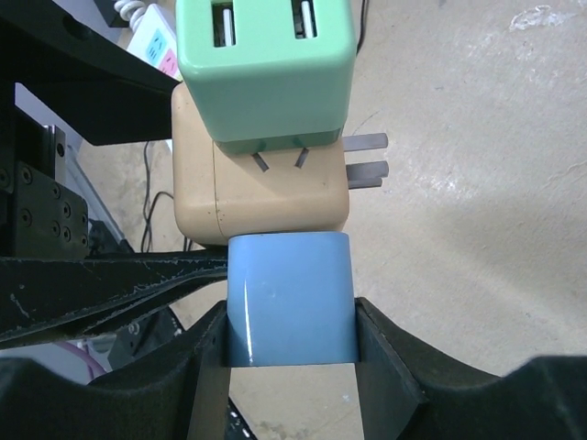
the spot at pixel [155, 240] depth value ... 47.5 cm
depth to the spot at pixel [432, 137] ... 26.8 cm
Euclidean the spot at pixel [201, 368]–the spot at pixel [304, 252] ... 5.2 cm
